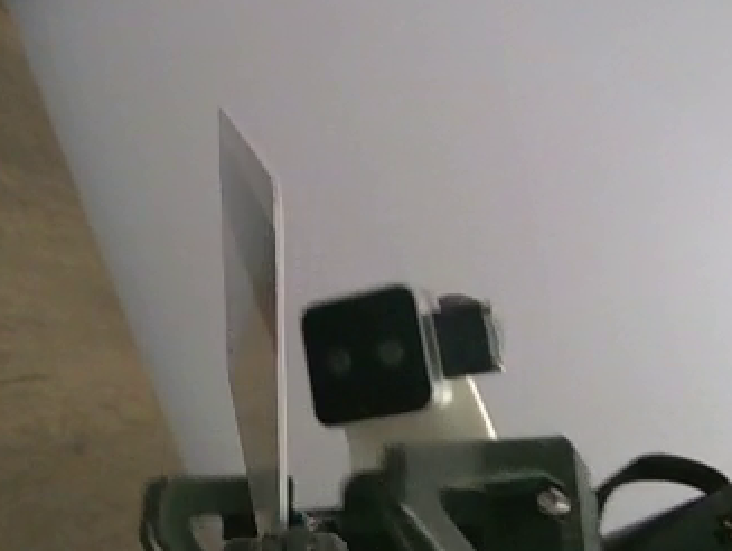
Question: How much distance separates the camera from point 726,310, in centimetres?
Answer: The depth is 75.1 cm.

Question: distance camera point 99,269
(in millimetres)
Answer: Looks like 764 mm.

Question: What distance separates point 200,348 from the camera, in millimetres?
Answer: Point 200,348 sits about 815 mm away.

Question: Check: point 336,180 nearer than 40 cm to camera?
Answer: No.

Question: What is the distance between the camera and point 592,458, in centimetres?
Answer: Around 75.9 cm.

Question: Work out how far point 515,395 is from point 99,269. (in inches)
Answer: 14.9 in

